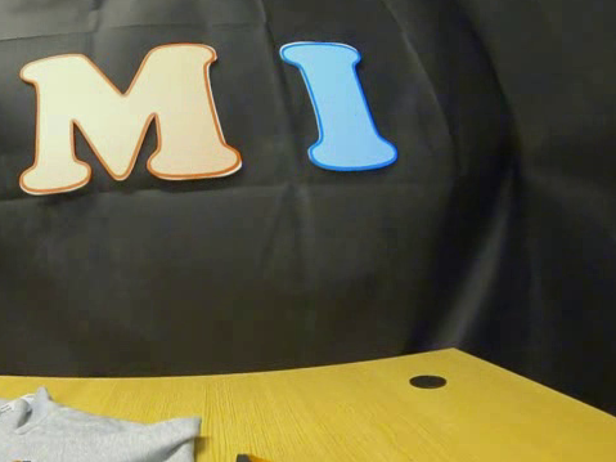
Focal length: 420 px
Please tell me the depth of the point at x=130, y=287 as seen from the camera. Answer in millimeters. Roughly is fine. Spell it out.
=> Six hundred twenty-two millimetres
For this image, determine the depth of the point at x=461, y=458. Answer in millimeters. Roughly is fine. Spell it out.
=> Three hundred thirty-one millimetres
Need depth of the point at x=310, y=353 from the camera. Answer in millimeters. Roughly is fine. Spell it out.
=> Seven hundred six millimetres
